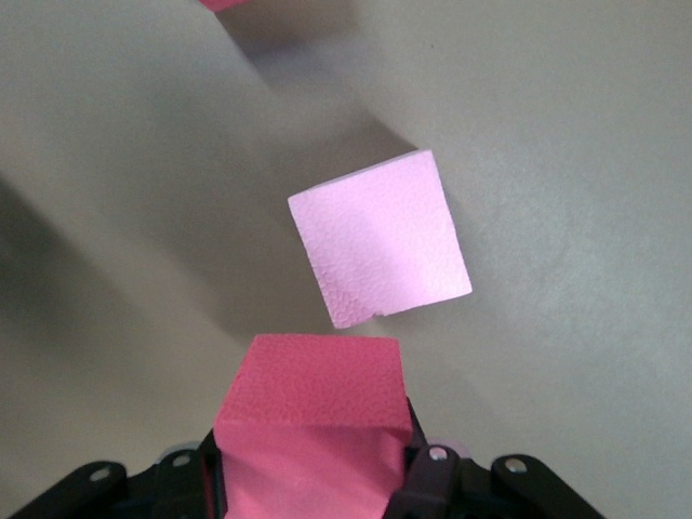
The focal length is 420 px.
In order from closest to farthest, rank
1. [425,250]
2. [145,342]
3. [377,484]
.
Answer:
[377,484]
[425,250]
[145,342]

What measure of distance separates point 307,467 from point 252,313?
0.139 m

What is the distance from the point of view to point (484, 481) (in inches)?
4.27

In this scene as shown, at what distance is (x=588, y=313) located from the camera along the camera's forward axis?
22.6 cm

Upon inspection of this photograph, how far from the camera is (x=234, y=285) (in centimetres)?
24.7

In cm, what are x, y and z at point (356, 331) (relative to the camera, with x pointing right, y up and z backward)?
(0.4, -4.1, -24.5)

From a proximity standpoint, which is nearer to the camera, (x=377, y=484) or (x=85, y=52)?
(x=377, y=484)

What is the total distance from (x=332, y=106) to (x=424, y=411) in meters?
0.183

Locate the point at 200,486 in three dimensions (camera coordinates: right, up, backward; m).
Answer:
(-0.036, -0.054, -0.100)

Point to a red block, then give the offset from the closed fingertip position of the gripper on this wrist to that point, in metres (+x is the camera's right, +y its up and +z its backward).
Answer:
(315, 415), offset (0.001, 0.014, 0.040)

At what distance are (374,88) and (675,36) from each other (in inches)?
5.46

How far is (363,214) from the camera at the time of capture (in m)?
0.166

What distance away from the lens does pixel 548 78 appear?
201 millimetres

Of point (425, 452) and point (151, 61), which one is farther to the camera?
point (151, 61)

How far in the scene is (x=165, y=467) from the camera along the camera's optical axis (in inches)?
4.30

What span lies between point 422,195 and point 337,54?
0.098 meters

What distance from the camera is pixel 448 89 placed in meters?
0.207

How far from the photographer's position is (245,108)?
221 mm
